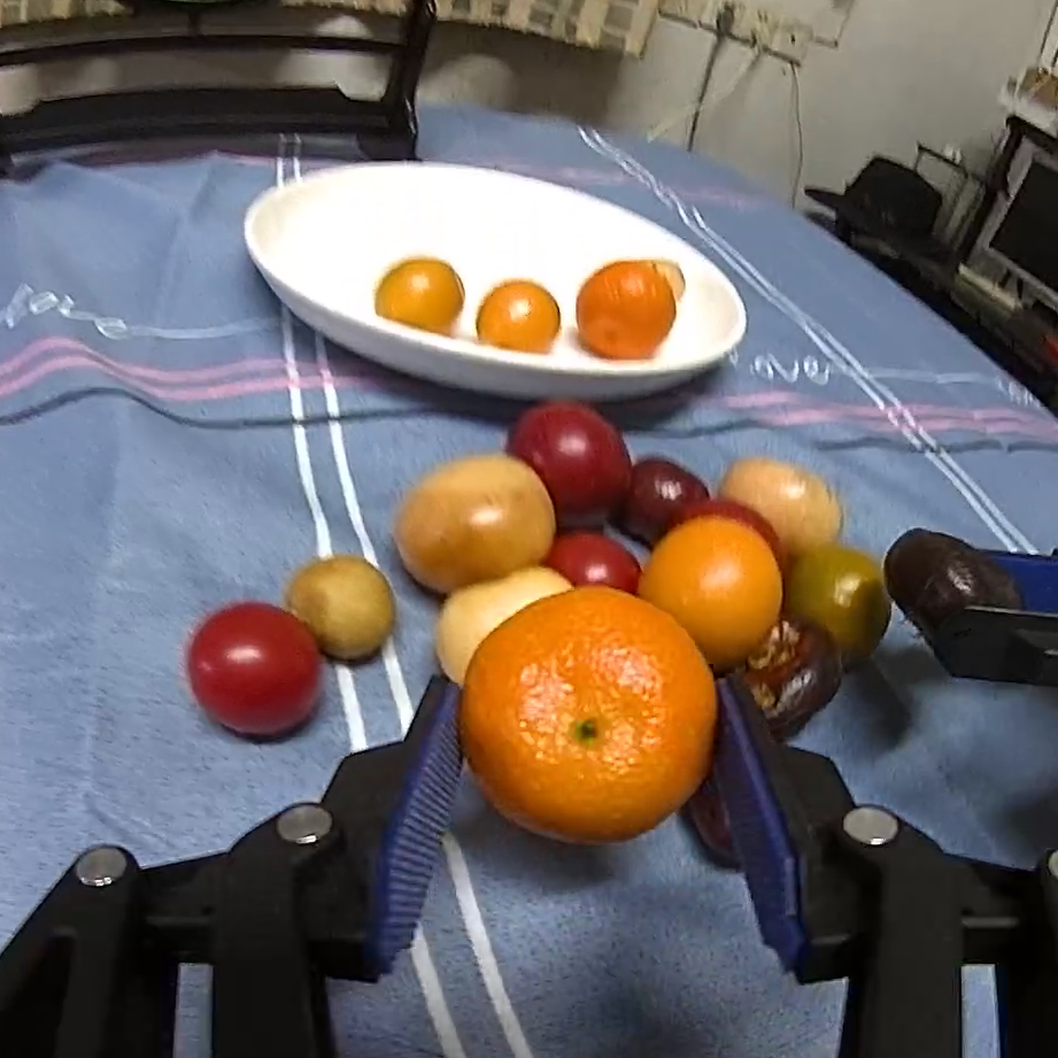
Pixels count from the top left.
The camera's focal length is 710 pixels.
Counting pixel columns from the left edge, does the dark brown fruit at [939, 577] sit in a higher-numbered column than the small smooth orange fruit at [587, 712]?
yes
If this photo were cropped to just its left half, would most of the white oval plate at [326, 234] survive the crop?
yes
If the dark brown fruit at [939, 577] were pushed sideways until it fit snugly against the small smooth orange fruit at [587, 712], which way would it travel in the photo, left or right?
left
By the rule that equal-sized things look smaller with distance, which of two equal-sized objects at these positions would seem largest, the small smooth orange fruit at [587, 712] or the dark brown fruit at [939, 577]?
the small smooth orange fruit
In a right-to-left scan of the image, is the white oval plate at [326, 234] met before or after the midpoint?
after
